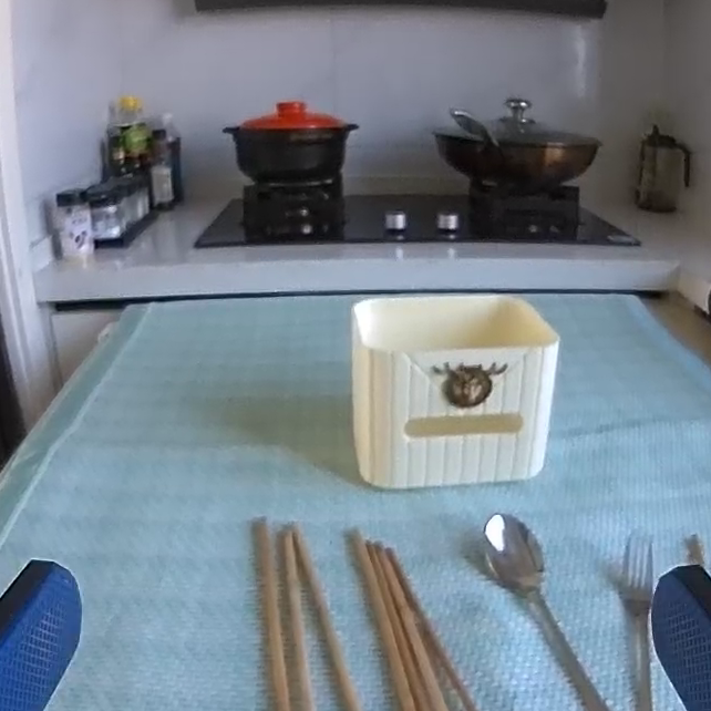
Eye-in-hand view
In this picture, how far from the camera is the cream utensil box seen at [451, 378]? about 51.9 centimetres
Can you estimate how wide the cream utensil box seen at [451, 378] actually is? about 16.0 centimetres
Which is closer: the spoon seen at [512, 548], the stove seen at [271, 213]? the spoon
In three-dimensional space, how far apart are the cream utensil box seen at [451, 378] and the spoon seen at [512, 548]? about 13.8 centimetres
